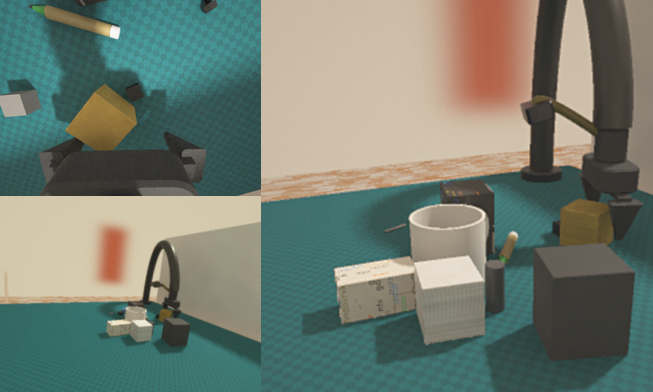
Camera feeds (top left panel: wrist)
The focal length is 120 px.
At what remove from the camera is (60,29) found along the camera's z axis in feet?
0.496

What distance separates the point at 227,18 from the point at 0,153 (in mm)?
385

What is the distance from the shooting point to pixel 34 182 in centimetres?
21.3

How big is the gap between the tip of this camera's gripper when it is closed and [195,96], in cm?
11.7

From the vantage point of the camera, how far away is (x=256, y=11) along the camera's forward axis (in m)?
0.150

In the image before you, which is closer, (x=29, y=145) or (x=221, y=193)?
(x=29, y=145)

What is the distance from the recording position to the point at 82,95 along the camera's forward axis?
17.4 centimetres

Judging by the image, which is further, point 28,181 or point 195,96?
point 28,181

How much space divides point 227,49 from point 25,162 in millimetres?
350

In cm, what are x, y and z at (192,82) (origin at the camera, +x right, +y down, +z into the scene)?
(8.8, -2.3, 17.2)

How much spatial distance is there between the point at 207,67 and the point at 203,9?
7.0cm

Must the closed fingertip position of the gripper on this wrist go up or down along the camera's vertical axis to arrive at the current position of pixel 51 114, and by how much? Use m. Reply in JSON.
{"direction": "up", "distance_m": 0.028}

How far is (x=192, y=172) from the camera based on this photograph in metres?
0.111

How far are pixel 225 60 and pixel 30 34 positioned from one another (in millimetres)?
256

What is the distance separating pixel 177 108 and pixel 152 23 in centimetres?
12.1

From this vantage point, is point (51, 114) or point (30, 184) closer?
point (51, 114)

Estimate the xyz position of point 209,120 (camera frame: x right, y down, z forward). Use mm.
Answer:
(122, 35, 188)

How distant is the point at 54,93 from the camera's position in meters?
0.172

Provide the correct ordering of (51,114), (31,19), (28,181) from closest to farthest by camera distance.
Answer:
(31,19) → (51,114) → (28,181)

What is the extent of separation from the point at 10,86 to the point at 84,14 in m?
0.142

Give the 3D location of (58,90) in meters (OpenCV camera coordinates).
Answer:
(-0.101, -0.011, 0.171)

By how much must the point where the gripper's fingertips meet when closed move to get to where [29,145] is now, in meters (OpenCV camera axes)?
(-0.154, 0.024, 0.023)

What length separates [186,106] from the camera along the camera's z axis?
0.181 m

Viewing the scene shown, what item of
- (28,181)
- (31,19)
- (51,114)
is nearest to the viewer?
(31,19)

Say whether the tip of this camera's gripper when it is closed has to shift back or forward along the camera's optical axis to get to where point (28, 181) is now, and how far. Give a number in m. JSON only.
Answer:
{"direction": "forward", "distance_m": 0.041}

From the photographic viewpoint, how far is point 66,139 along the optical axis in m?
0.192

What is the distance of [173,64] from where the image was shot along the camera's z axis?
0.541 feet
